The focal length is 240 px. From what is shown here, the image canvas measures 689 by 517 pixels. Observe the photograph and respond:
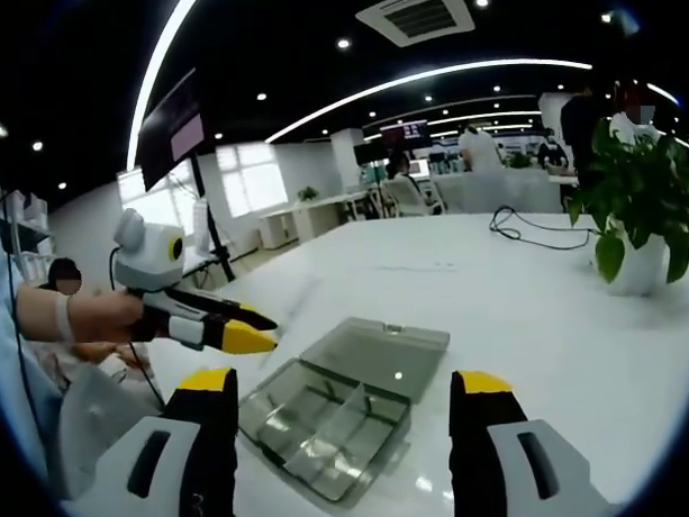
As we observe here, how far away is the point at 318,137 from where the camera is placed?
5790 millimetres

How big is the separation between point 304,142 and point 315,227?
3.302 metres

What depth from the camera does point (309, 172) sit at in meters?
5.952

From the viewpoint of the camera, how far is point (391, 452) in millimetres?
165

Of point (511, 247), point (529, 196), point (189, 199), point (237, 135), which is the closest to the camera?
point (511, 247)

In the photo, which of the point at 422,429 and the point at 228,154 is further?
the point at 228,154

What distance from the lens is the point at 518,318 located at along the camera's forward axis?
0.283 meters

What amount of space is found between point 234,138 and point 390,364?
5.651 meters

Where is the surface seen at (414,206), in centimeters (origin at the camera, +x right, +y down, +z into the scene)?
(63.8, -48.3, 208.5)

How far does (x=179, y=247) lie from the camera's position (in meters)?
0.198

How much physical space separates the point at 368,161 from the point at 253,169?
285.9cm

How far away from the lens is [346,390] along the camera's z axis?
0.231 metres

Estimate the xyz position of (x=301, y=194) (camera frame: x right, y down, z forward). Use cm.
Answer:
(-81.0, -121.1, 436.5)

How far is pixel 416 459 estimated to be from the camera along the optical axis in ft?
0.496

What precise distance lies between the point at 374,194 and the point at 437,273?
368.6cm

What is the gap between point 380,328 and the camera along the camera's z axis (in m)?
0.323

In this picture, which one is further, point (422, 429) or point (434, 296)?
point (434, 296)
